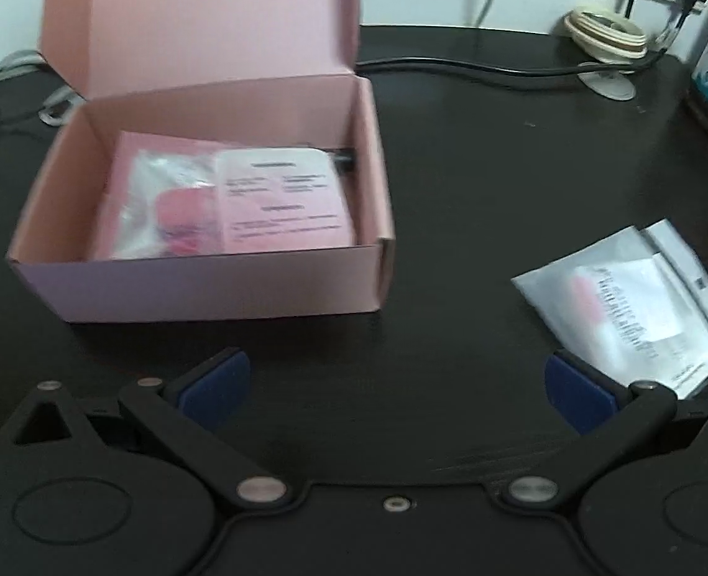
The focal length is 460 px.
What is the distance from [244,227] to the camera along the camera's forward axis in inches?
8.23

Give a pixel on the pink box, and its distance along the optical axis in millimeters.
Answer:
(278, 202), 219 millimeters

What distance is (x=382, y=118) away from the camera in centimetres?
30.6

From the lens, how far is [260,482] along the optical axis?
0.07 metres

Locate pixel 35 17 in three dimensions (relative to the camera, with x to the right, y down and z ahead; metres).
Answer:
(-0.339, -0.262, 0.332)

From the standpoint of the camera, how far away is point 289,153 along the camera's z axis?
236 mm

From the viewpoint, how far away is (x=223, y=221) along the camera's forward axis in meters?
0.21

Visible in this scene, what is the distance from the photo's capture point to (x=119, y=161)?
219mm

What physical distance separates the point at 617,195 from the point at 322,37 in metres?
0.21

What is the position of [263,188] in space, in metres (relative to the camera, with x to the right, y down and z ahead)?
(-0.045, -0.048, 0.221)

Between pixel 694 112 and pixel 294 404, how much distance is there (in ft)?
1.35

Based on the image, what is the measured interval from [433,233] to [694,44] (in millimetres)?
463

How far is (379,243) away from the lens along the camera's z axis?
0.590ft

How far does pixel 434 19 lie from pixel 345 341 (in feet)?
1.12

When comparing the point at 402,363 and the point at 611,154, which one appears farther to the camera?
the point at 611,154

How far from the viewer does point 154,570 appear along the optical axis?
4.6 centimetres

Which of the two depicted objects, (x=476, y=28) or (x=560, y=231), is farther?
(x=476, y=28)

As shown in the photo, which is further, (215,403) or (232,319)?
(232,319)
